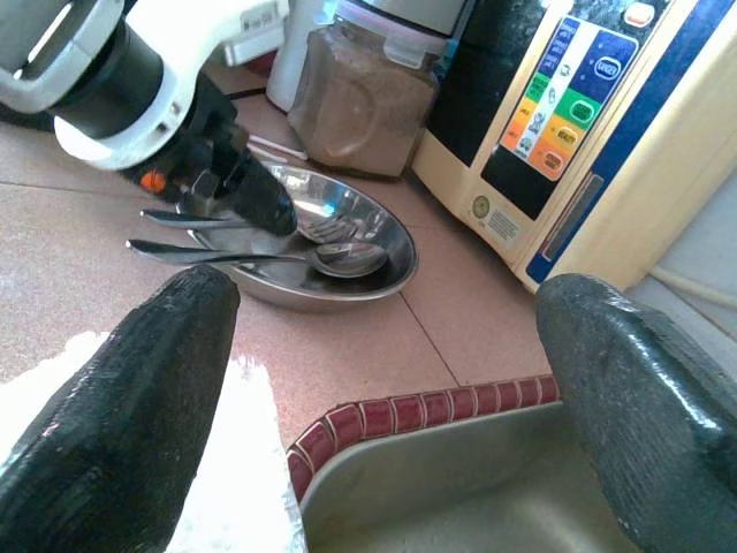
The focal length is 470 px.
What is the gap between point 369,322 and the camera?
0.30 m

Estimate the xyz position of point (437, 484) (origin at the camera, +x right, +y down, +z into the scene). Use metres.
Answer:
(0.046, 0.140, 0.291)

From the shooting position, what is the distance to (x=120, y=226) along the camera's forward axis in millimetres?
296

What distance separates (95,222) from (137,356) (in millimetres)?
270

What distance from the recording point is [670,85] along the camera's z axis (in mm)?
275

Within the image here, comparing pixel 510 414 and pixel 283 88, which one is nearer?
pixel 510 414

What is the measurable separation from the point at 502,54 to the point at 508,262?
0.577ft

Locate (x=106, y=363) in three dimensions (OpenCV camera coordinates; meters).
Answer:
(-0.035, 0.013, 0.062)

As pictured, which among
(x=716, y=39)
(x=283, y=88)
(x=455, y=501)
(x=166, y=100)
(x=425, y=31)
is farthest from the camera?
(x=283, y=88)

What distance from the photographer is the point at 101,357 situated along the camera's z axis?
0.209 feet

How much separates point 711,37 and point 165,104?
0.30 metres

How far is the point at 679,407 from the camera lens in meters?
0.06

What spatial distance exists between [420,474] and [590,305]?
227 mm

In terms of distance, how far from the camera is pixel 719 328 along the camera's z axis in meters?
0.39

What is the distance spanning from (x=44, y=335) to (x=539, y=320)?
0.732ft

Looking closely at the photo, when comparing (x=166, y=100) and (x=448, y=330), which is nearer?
(x=166, y=100)

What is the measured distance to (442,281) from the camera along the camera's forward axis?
37.1cm

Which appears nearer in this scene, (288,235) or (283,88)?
(288,235)

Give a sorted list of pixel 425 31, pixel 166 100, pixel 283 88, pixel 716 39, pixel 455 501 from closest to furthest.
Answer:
pixel 166 100, pixel 716 39, pixel 455 501, pixel 425 31, pixel 283 88

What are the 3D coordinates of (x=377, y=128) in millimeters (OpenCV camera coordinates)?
(11, -131, 432)

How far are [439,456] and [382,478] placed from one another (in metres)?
0.04

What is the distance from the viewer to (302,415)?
228 mm

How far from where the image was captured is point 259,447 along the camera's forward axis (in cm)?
15.8
